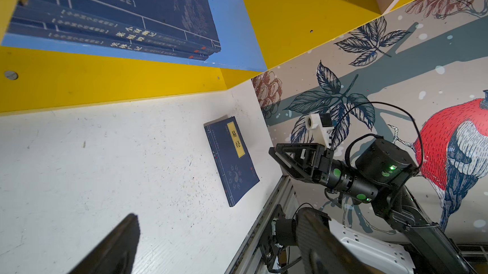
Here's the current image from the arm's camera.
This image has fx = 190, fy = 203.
Which direction, right or left, do you sweep the navy book at (239, 177) to get it farther from the gripper, as the camera sees it?
Answer:
right
Is 'go right' good advice for getting the gripper to the yellow label at (231, 126), judging by the camera view?
Answer:
yes
